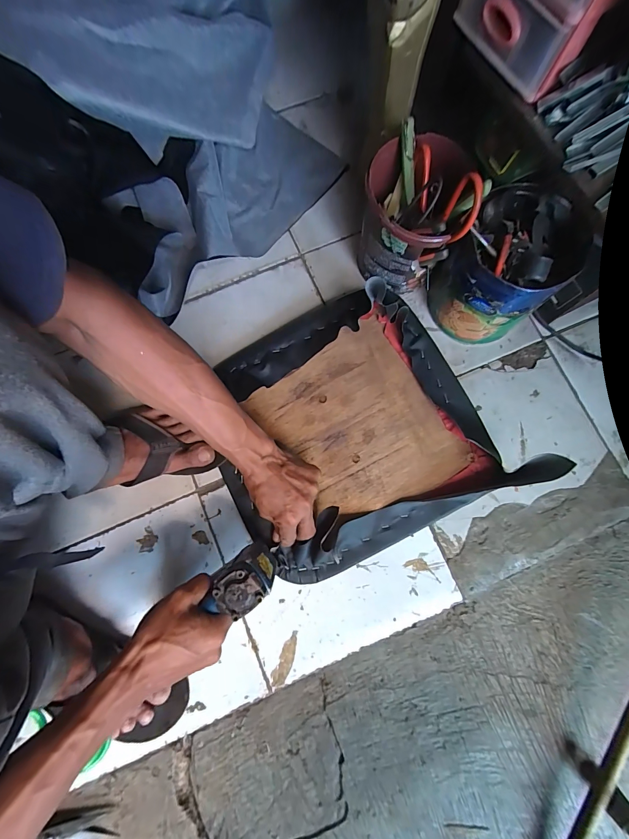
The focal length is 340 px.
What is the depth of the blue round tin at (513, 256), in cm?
49.2
